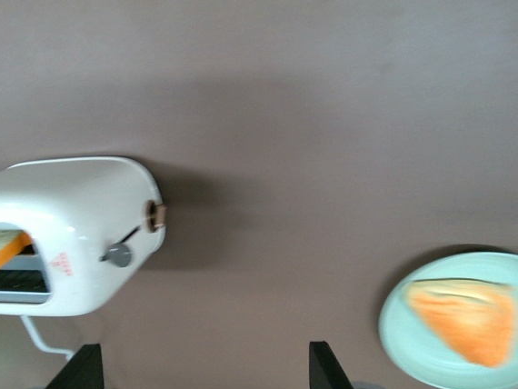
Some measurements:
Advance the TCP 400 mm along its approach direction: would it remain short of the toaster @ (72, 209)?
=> No.
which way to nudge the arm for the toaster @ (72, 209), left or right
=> Left.
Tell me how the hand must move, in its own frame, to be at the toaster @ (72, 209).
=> Left: 133 mm / up: 41 mm / forward: 163 mm.
